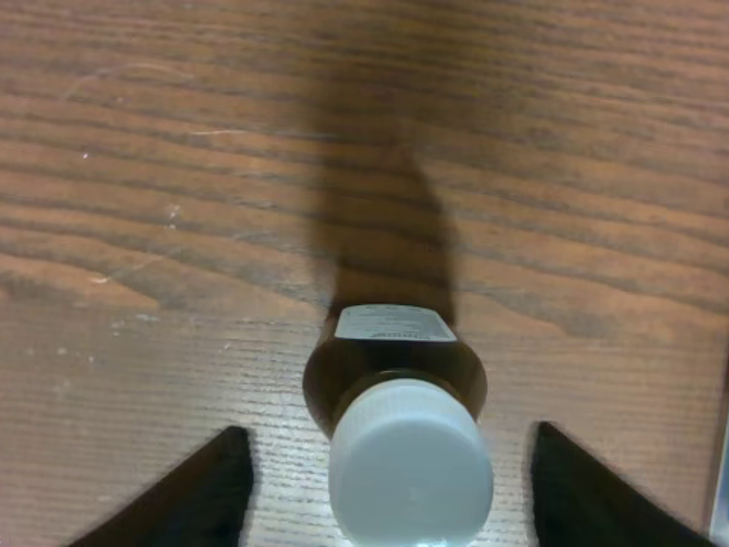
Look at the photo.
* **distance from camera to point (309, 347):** 197 mm.
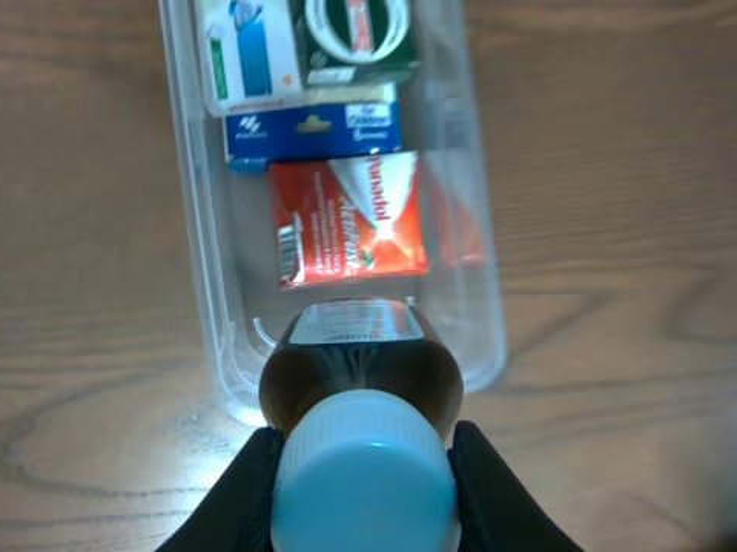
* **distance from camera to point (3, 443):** 279 mm.
